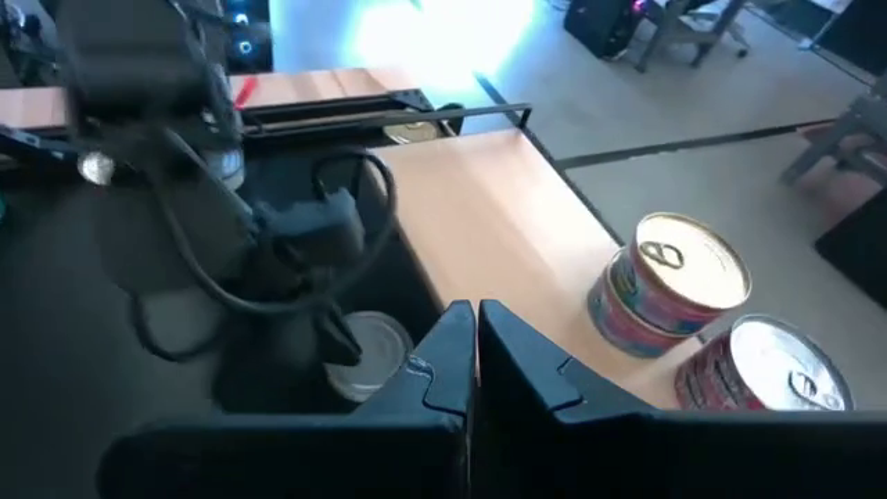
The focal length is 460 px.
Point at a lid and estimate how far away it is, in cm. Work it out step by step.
Pixel: (690, 258)
Edges: (643, 221), (741, 302)
Size in pixels = sqrt((741 - 643)^2 + (302 - 221)^2) = 127 px
Real size ≈ 8.6 cm
Distance = focal length * real size / size in pixels = 460 * 8.6 / 127 = 31.1 cm
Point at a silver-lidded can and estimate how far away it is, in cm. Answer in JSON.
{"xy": [762, 369], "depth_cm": 30.4}
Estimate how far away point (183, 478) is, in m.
0.036
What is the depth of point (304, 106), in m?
0.699
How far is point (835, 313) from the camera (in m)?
1.890
